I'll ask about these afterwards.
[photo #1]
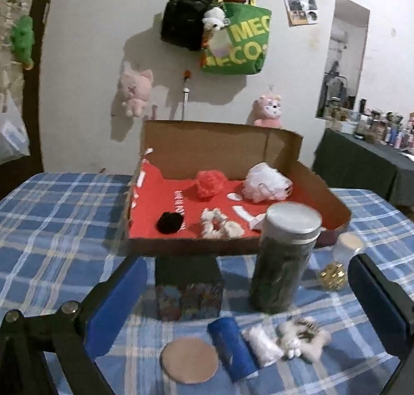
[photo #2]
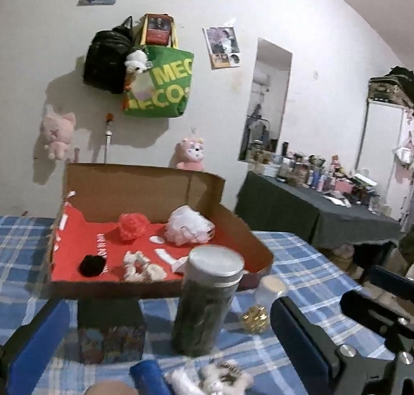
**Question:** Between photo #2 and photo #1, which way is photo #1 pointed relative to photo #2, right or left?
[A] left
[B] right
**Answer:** A

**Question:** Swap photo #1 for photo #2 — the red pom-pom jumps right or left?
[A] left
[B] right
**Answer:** A

